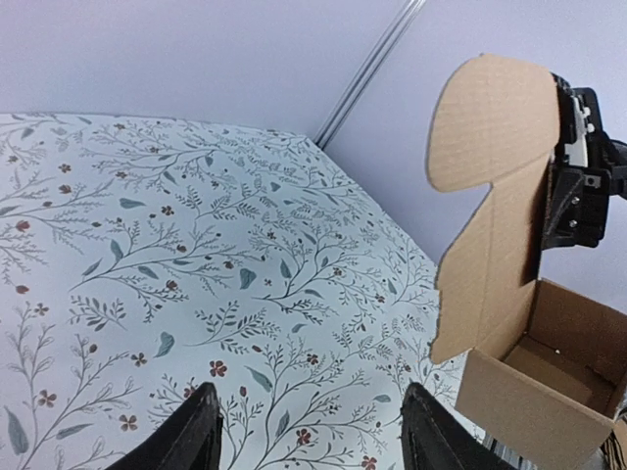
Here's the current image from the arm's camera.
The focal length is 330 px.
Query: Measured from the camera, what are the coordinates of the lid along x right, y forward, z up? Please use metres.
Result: 0.084, 0.131, 0.047
